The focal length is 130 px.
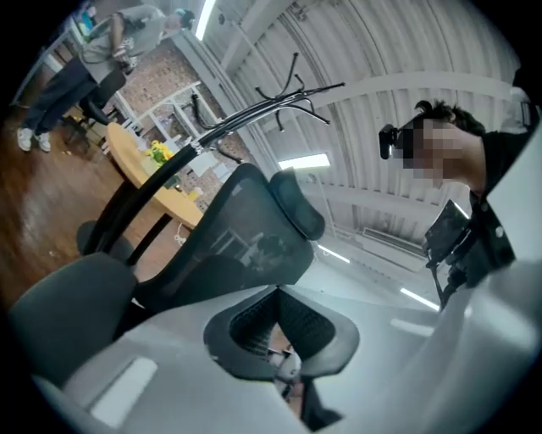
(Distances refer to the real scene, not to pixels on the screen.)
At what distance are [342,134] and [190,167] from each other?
198.0cm

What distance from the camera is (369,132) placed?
4.110ft

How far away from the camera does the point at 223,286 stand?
1.047 ft

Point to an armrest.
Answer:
(68, 297)

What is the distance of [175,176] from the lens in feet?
1.966

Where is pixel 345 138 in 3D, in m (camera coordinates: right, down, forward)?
(1.048, -1.200, 1.563)

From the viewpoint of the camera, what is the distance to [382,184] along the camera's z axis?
1599 mm

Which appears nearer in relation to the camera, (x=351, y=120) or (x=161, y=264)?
(x=161, y=264)

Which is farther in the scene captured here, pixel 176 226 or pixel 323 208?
pixel 323 208

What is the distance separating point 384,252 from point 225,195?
2941 millimetres

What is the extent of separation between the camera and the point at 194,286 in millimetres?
268

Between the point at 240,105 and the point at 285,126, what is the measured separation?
110.4 cm

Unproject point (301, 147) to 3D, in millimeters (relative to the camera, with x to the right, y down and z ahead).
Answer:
(481, -1282, 2082)

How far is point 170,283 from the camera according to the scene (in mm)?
231

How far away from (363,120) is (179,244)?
119.98 inches

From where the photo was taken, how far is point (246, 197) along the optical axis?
14.49 inches

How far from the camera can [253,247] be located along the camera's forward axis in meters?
0.387

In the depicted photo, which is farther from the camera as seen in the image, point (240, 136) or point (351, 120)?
point (240, 136)
